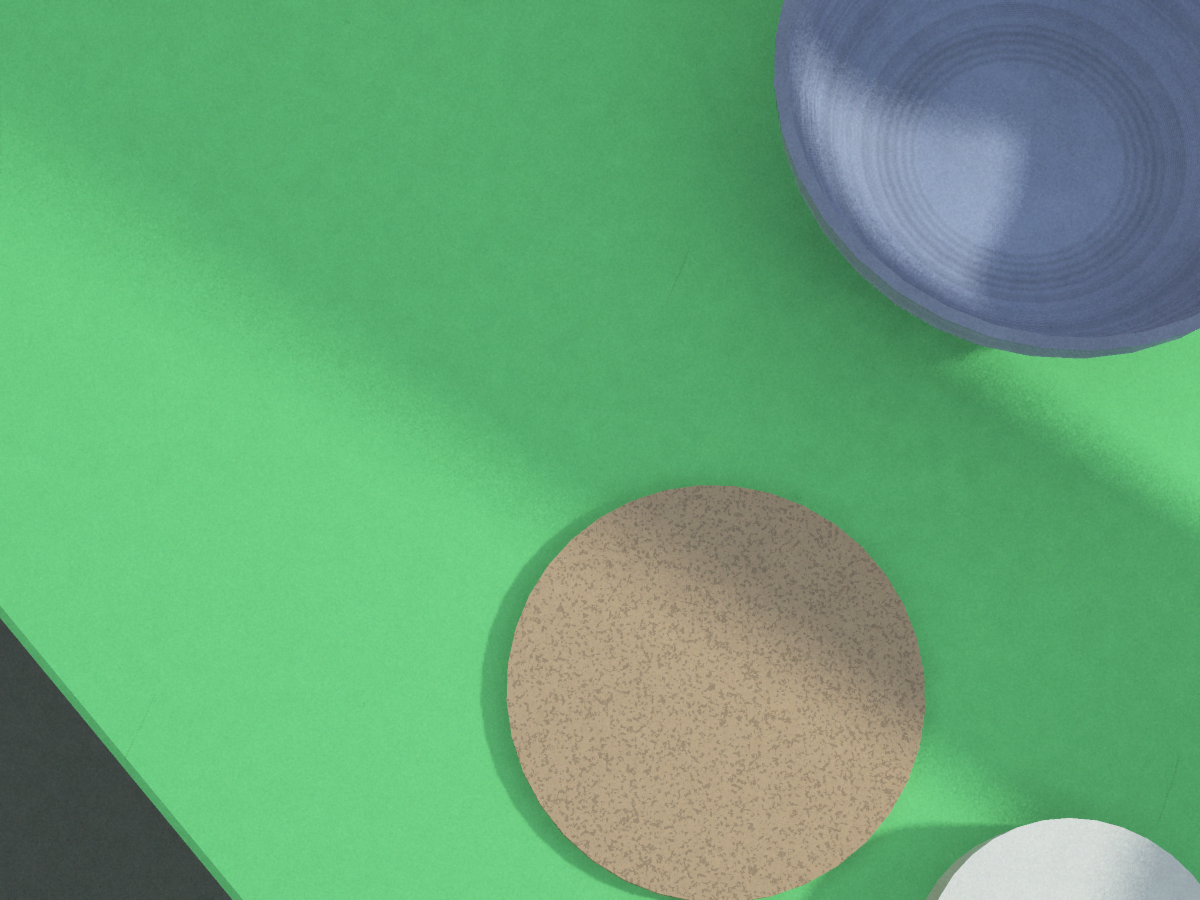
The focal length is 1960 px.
How far from the camera would you say the coaster at pixel <715, 693> is in centimetres? Digits only. 45.9
What is the distance between the camera and the point at <90, 15> in centimetres? Digits only. 50.9
Check whether the distance from the camera to the point at <1159, 58> is below 20 cm. Reply YES or NO. NO
Please tell me the depth of the point at <1002, 90> as seen from the camera. (in centimetres) Digits only. 50.3
Check whether the distance from the camera to the point at <734, 747> is below 70 cm. Reply YES or NO. YES
